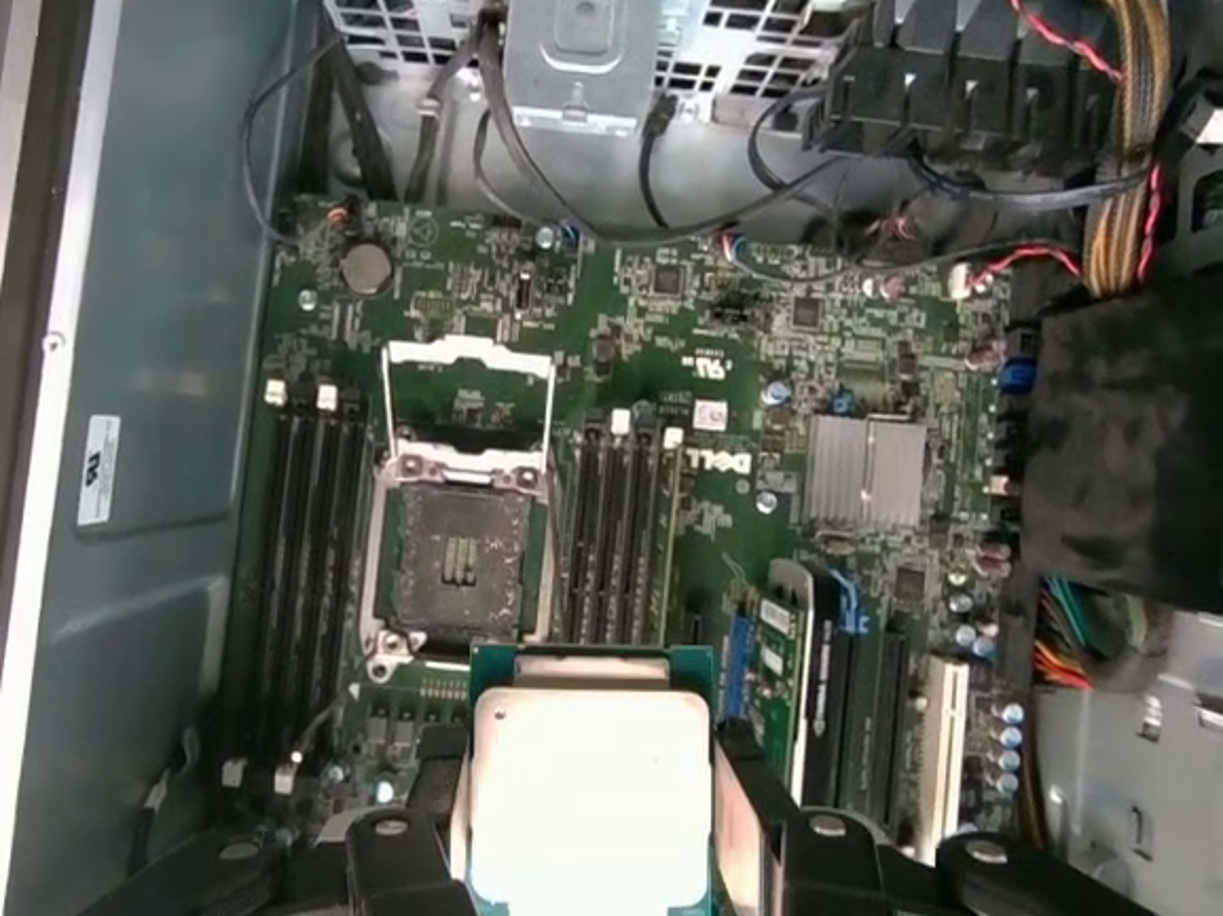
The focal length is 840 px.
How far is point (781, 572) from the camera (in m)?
0.30
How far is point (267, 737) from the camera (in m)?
0.33
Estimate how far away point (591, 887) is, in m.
0.15
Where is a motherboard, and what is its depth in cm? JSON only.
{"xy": [530, 434], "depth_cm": 34.2}
